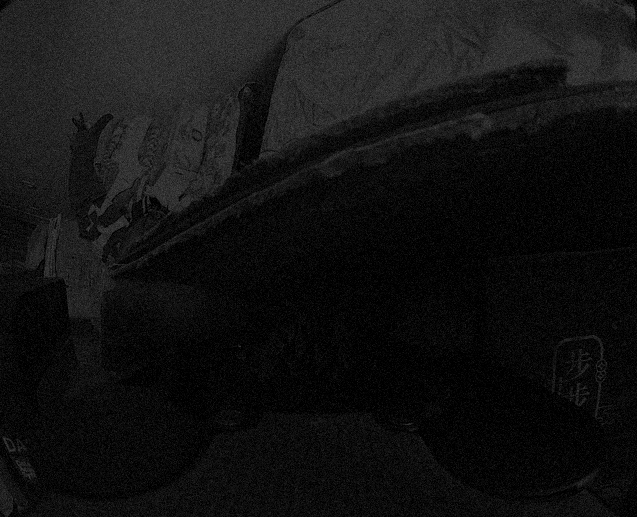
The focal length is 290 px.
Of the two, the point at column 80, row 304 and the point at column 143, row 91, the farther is the point at column 80, row 304.
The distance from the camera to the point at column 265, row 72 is 18.6 inches.
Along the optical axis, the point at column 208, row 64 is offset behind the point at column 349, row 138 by 15.3 inches.
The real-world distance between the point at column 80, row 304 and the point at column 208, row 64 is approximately 36.0 inches.
